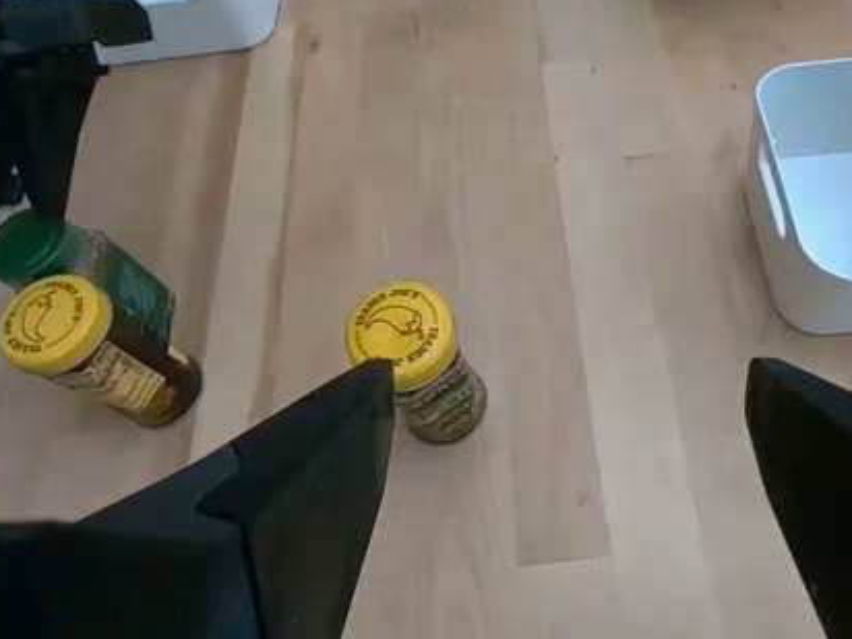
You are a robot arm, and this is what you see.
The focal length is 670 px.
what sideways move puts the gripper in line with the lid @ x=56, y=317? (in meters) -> 0.225 m to the left
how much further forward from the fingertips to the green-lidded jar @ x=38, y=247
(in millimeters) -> 226 mm
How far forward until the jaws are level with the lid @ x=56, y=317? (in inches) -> 7.6 in
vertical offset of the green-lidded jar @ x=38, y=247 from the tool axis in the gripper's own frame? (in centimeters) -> 5.3 cm down
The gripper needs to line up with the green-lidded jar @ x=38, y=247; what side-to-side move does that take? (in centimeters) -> 25.1 cm to the left
